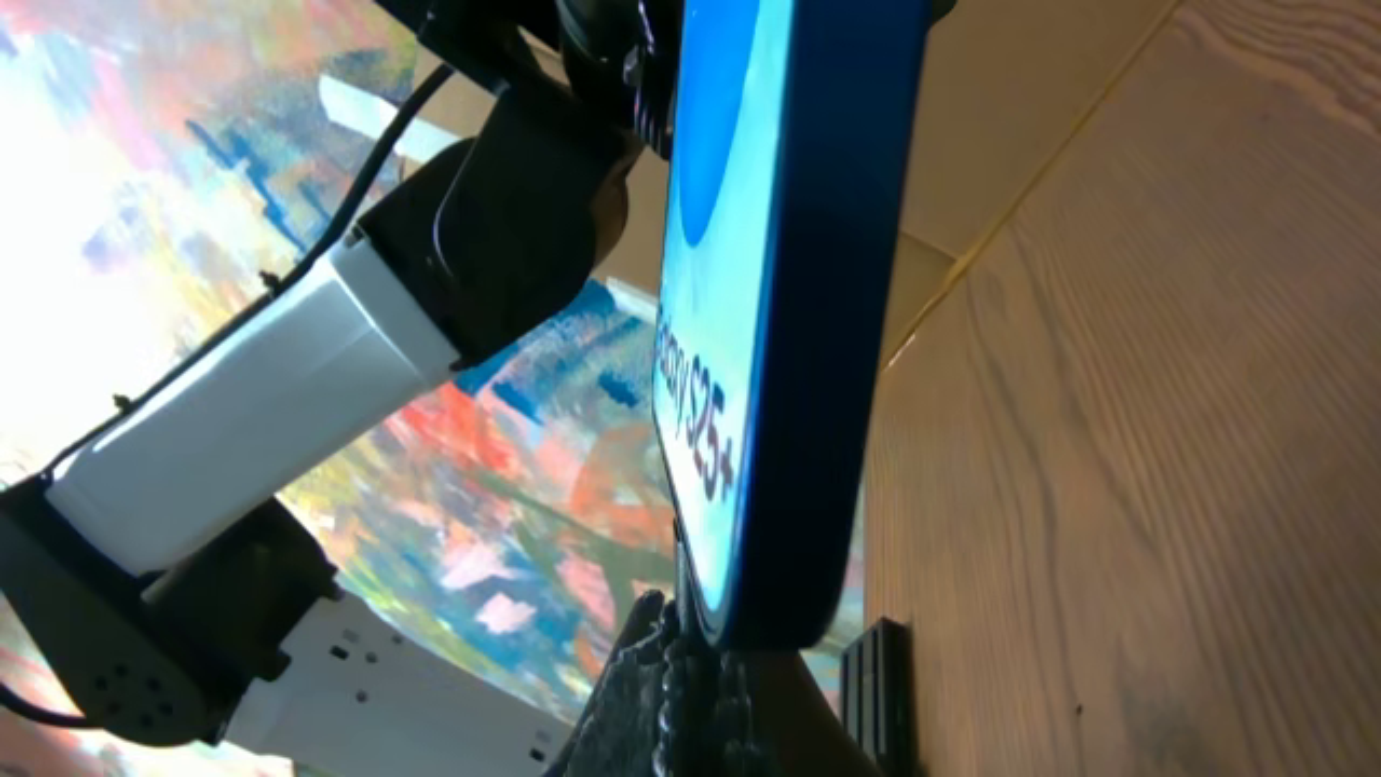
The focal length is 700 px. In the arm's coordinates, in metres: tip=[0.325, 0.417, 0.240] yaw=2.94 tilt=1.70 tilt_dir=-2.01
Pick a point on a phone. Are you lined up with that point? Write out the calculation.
Phone: at (799, 78)
Where the gripper would land if lowered vertically: below the picture
Gap right in the picture ≈ 0.056 m
Gap up in the picture ≈ -0.049 m (measured parallel to the ground, though from here the point appears above the landing spot)
Picture right, in the arm's axes = (cos(yaw), sin(yaw)) = (cos(2.94), sin(2.94)) = (-0.980, 0.200)
Picture up, in the arm's axes = (-sin(yaw), cos(yaw)) = (-0.200, -0.980)
Move = gap right × picture right + gap up × picture up = 0.056 × (-0.980, 0.200) + (-0.049) × (-0.200, -0.980) = (-0.045, 0.059) m
Target = tip + move = (0.325, 0.417) + (-0.045, 0.059) = (0.280, 0.476) m
Distance to move = √((-0.045)² + 0.059²) = 0.074 m
Lined up (within 0.02 m)? 0.074 ≥ 0.02, so no
